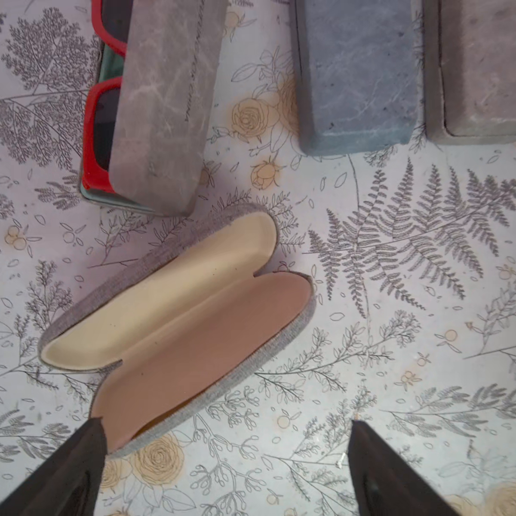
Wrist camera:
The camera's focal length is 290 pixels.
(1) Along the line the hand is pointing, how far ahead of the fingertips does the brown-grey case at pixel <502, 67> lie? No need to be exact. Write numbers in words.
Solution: Six inches
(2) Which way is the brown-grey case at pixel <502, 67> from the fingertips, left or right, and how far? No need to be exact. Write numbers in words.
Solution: Right six inches
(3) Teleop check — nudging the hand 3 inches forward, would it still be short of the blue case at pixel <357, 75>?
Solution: Yes
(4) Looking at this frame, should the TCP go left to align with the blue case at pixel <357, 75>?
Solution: No
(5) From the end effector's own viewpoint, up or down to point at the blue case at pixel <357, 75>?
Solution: Up
